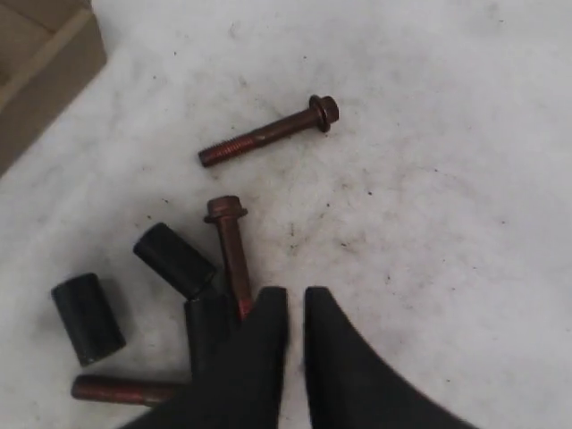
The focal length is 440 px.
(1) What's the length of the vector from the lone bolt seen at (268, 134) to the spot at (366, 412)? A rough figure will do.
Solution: about 169 millimetres
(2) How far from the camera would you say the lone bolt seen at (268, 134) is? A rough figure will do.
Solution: about 220 millimetres
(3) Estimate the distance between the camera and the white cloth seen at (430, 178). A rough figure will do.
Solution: about 238 millimetres
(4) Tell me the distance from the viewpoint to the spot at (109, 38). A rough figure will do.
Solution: about 232 millimetres
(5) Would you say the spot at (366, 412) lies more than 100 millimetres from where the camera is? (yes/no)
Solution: no
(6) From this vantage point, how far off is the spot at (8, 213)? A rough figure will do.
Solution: about 197 millimetres
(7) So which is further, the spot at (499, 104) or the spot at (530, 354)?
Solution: the spot at (499, 104)
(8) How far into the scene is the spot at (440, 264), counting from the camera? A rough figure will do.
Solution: about 224 millimetres
